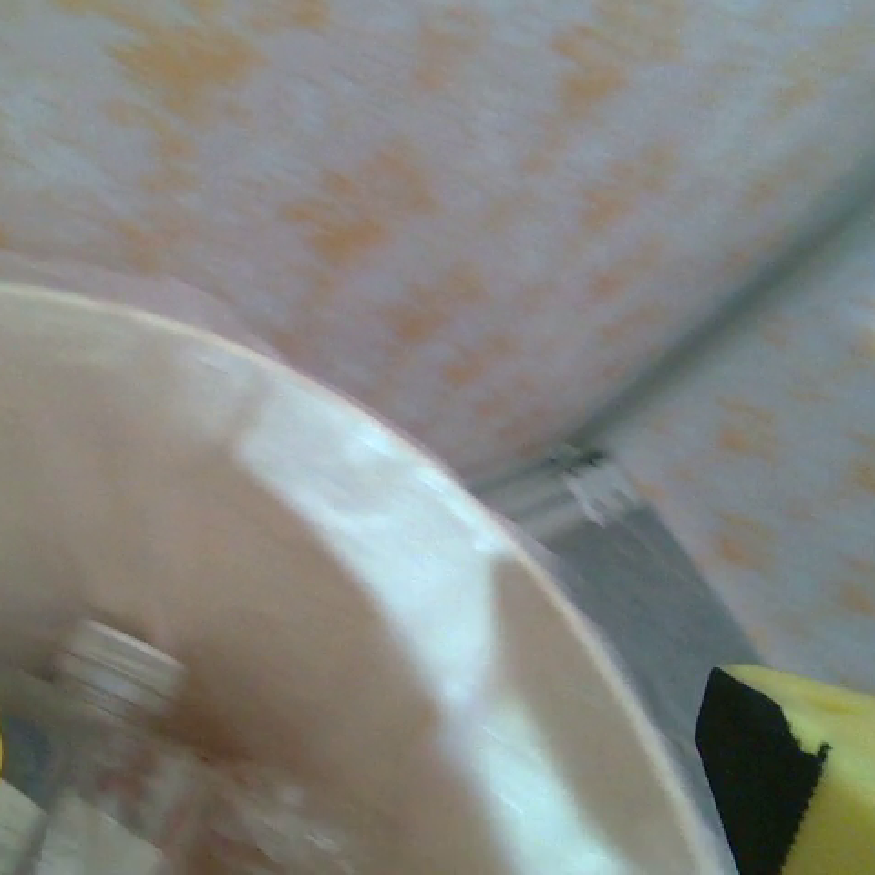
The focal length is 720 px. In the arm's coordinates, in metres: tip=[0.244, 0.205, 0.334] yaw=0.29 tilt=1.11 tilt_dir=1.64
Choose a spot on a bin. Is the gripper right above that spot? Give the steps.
Bin: at (363, 494)
Going straight down, the gripper lands at: (123, 846)
Error right in the picture: about 0.025 m
Error up in the picture: about 0.063 m
Picture right, in the arm's axes = (cos(yaw), sin(yaw)) = (cos(0.29), sin(0.29)) = (0.958, 0.286)
Picture up, in the arm's axes = (-sin(yaw), cos(yaw)) = (-0.286, 0.958)
Move = error right * picture right + error up * picture up = 0.025 * (0.958, 0.286) + 0.063 * (-0.286, 0.958) = (0.006, 0.068) m
Goal = tip + move = (0.244, 0.205) + (0.006, 0.068) = (0.250, 0.273) m
Distance to move = sqrt(0.006^2 + 0.068^2) = 0.068 m
Lined up (within 0.02 m)? 0.068 >= 0.02, so no
